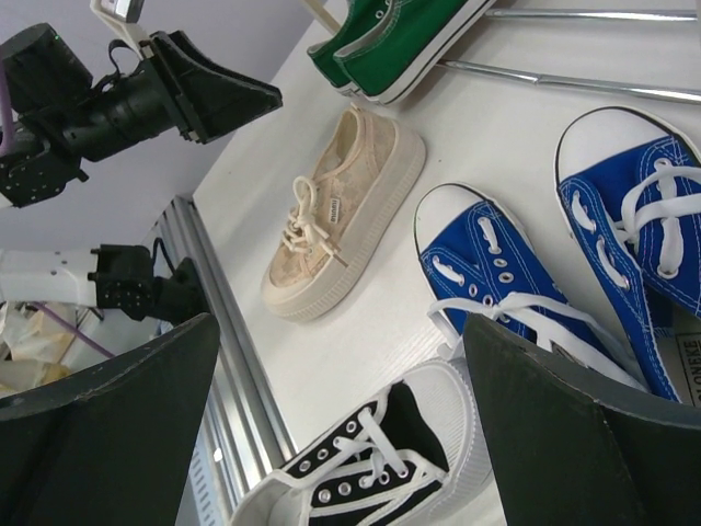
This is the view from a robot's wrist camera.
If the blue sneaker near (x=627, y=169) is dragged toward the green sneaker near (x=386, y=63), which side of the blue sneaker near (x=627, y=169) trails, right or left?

Right

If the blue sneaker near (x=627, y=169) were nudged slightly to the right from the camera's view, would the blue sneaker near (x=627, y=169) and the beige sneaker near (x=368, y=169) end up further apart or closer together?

Further apart

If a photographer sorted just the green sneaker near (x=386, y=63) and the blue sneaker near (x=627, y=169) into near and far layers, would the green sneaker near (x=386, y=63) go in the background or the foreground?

The background

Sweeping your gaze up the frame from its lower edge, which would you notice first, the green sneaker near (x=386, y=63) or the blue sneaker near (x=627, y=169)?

The blue sneaker

